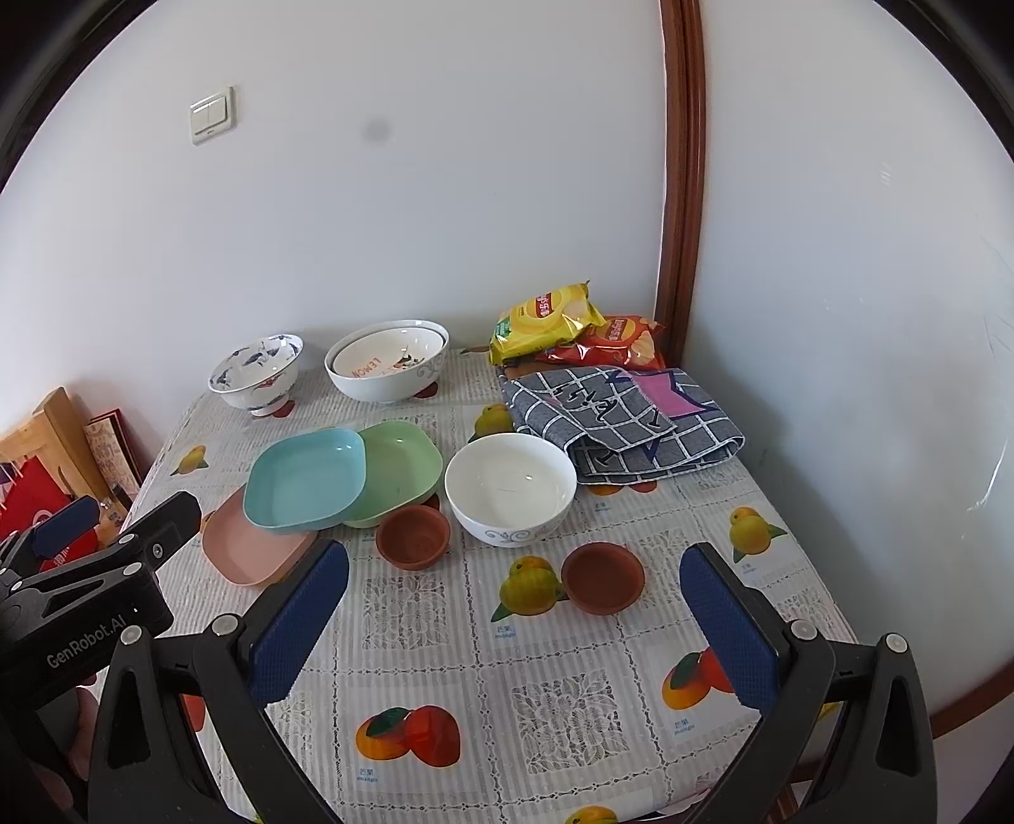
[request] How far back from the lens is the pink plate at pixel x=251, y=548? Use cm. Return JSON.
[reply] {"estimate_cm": 34.9}
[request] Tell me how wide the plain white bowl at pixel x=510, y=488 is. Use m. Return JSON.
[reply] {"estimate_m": 0.124}
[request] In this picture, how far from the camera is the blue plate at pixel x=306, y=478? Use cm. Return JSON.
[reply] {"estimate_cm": 39.6}
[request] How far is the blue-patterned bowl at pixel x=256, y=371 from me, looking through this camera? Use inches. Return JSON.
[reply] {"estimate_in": 23.2}
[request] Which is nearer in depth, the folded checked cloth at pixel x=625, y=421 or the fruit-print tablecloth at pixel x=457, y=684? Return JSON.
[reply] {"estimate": "fruit-print tablecloth"}
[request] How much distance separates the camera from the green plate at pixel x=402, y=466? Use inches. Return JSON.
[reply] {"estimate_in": 17.9}
